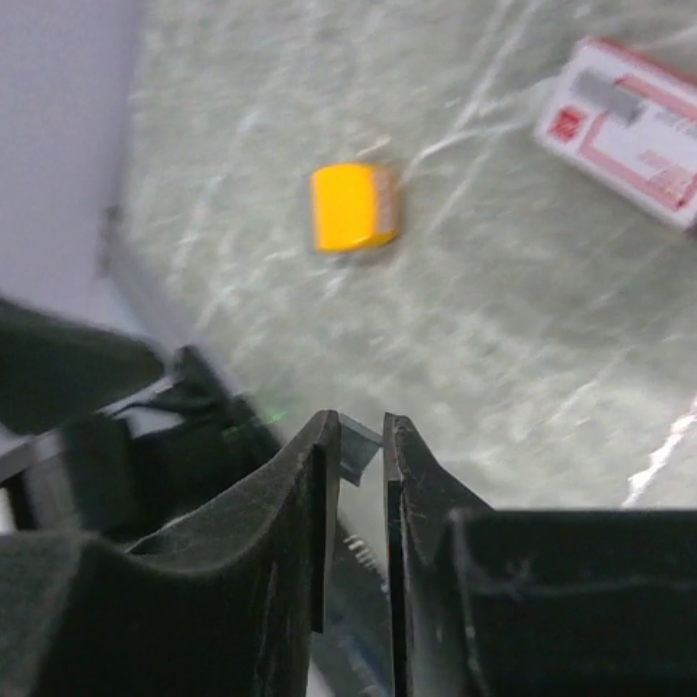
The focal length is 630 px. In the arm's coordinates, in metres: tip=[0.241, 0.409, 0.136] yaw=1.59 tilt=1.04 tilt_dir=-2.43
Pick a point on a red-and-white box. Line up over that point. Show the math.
Red-and-white box: pixel (643, 129)
Where the gripper would land: (627, 361)
Error right in the picture: about 0.011 m
Error up in the picture: about 0.080 m
Picture right, in the arm's axes = (cos(yaw), sin(yaw)) = (cos(1.59), sin(1.59)) = (-0.019, 1.000)
Picture up, in the arm's axes = (-sin(yaw), cos(yaw)) = (-1.000, -0.019)
Move = error right * picture right + error up * picture up = 0.011 * (-0.019, 1.000) + 0.080 * (-1.000, -0.019) = (-0.080, 0.009) m
Goal = tip + move = (0.241, 0.409) + (-0.080, 0.009) = (0.161, 0.418) m
Length of the move = sqrt((-0.080)^2 + 0.009^2) = 0.081 m
Lined up before moving (within 0.02 m)? 0.081 >= 0.02, so no
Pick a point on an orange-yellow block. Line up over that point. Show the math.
Orange-yellow block: pixel (352, 188)
Where the gripper would land: (627, 361)
Error right in the picture: about -0.134 m
Error up in the picture: about 0.071 m
Picture right, in the arm's axes = (cos(yaw), sin(yaw)) = (cos(1.59), sin(1.59)) = (-0.019, 1.000)
Picture up, in the arm's axes = (-sin(yaw), cos(yaw)) = (-1.000, -0.019)
Move = error right * picture right + error up * picture up = -0.134 * (-0.019, 1.000) + 0.071 * (-1.000, -0.019) = (-0.068, -0.135) m
Goal = tip + move = (0.241, 0.409) + (-0.068, -0.135) = (0.173, 0.274) m
Length of the move = sqrt((-0.068)^2 + (-0.135)^2) = 0.151 m
Lined up before moving (within 0.02 m)? 0.151 >= 0.02, so no
